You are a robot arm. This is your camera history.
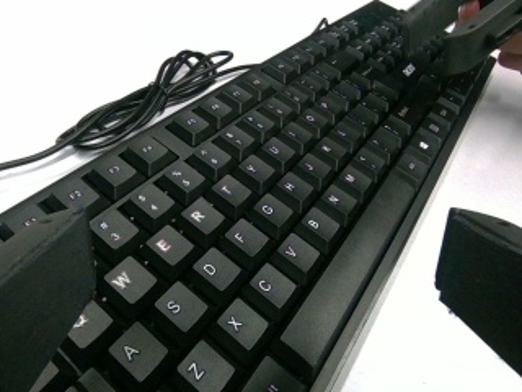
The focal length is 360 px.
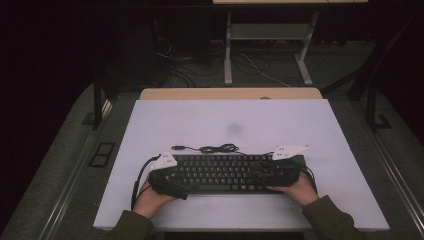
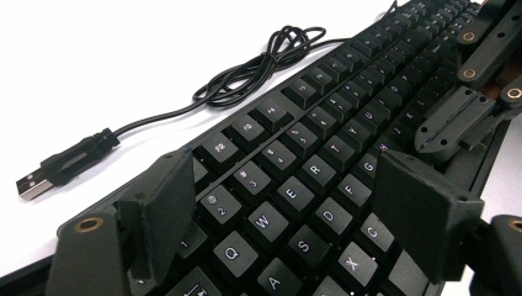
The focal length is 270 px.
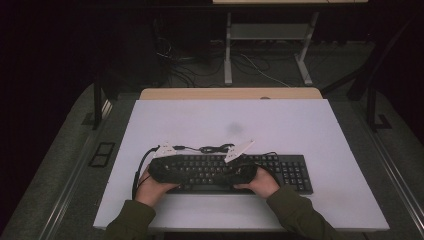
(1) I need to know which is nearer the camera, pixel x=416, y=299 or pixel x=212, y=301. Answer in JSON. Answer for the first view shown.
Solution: {"value": "pixel x=212, y=301"}
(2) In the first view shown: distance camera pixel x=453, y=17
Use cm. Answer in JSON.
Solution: {"value_cm": 22.5}
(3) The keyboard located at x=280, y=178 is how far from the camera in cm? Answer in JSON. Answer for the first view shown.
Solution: {"value_cm": 17.3}
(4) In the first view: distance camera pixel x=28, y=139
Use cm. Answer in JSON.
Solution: {"value_cm": 17.1}
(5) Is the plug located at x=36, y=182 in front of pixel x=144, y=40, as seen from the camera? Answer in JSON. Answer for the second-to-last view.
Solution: {"value": true}
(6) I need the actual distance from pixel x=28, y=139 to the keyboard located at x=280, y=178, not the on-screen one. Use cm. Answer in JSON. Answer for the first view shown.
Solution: {"value_cm": 12.9}
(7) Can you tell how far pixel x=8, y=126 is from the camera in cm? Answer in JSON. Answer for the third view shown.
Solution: {"value_cm": 14.2}
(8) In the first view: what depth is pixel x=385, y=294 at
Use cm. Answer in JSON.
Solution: {"value_cm": 16.2}
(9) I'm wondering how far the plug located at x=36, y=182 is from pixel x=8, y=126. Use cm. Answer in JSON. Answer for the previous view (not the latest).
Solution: {"value_cm": 4.6}
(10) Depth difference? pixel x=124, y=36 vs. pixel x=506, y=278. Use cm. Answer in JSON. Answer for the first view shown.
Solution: {"value_cm": 18.0}
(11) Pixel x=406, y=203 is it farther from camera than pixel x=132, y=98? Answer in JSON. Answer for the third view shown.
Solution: {"value": false}
